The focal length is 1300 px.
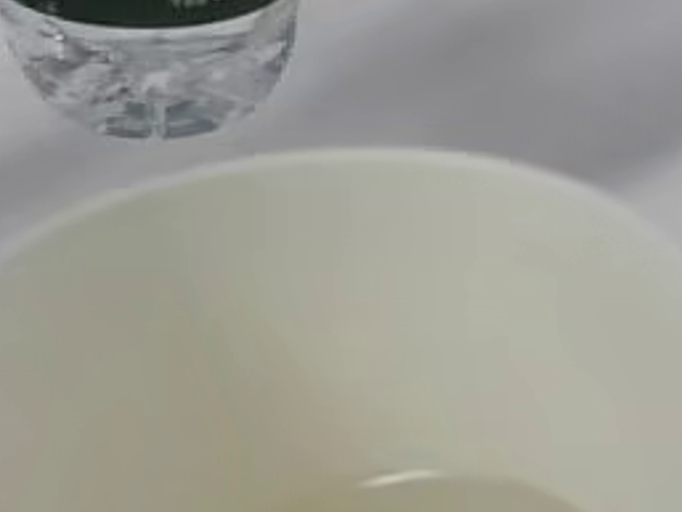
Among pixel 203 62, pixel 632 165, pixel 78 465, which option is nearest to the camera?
pixel 78 465

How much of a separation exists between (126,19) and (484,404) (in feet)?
0.536

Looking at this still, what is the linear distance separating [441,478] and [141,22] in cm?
15.9

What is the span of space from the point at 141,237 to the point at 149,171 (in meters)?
0.315

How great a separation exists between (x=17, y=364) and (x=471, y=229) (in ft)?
0.133

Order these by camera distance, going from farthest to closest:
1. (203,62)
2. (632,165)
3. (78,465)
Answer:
1. (632,165)
2. (203,62)
3. (78,465)

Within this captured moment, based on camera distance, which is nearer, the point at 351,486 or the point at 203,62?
the point at 351,486

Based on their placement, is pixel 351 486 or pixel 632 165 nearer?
pixel 351 486

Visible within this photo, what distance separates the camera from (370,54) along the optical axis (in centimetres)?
43.4

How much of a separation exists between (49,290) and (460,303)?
0.119 feet

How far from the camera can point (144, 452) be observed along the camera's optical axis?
0.123m

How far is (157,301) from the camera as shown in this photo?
0.119 m

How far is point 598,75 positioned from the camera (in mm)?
378

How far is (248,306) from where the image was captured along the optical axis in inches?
4.77

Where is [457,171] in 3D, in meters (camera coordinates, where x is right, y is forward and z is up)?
(0.010, 0.111, 0.007)

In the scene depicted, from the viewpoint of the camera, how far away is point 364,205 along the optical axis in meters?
0.116

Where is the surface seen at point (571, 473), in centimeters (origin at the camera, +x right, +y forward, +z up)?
(2.1, 11.8, -2.0)

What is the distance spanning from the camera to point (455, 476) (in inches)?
4.98

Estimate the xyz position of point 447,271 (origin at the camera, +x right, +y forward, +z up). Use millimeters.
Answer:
(9, 116, -1)

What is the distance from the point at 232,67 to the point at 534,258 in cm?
17.3

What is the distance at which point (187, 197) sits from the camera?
0.380 feet

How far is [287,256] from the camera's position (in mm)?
119
